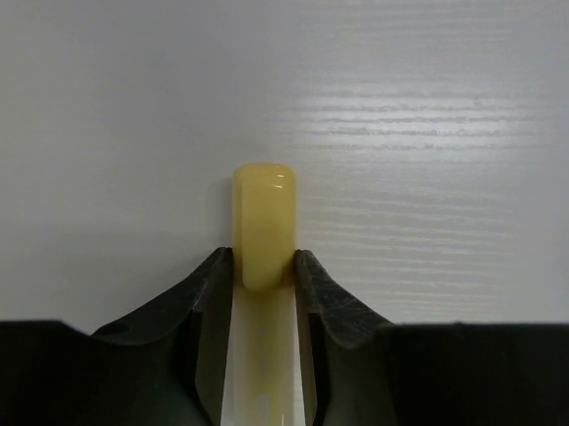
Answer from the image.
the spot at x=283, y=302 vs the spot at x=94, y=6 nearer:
the spot at x=283, y=302
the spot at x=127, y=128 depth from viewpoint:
16.2cm
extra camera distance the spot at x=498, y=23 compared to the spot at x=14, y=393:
13.3cm
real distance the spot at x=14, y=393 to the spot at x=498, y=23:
19.9cm
